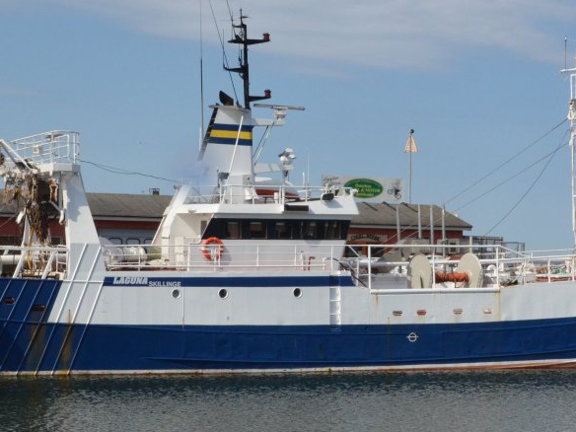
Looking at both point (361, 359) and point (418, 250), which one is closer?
point (361, 359)

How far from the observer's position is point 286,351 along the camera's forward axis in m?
30.5

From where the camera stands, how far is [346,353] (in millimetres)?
30862

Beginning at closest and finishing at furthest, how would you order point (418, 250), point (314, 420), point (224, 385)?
1. point (314, 420)
2. point (224, 385)
3. point (418, 250)

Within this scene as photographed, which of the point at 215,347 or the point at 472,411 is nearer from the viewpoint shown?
the point at 472,411

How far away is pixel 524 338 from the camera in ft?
104

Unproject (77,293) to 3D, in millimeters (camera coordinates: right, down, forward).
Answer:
(-5679, 2089, 29300)

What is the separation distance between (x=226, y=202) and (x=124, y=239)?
534 inches

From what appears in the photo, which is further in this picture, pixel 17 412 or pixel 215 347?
pixel 215 347

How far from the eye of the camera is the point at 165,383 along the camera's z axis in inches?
1143

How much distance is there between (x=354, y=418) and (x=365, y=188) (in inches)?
1103

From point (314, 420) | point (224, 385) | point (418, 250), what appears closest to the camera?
point (314, 420)

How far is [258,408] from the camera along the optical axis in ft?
83.6

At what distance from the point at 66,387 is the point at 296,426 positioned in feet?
24.3

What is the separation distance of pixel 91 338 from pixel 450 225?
26745 millimetres

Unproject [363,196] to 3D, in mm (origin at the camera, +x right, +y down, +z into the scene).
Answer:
(3593, -914, 51727)

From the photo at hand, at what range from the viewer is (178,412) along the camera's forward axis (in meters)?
25.0

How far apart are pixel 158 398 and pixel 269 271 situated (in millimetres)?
5524

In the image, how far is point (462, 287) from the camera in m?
31.8

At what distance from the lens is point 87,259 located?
1161 inches

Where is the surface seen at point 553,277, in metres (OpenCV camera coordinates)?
(8.40, 1.95, 34.22)

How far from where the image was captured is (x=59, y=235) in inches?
1710

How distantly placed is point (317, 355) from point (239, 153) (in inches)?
270
